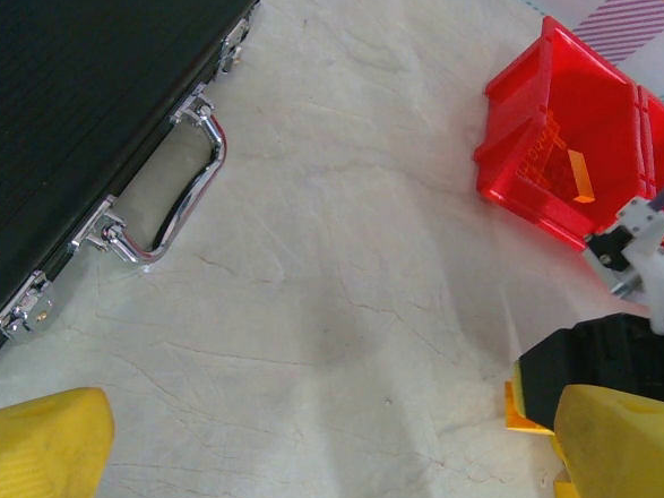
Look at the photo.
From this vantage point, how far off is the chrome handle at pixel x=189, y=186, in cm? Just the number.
27.1
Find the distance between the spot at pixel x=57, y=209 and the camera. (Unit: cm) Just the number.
18.8
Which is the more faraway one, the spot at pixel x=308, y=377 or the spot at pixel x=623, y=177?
spot at pixel x=623, y=177
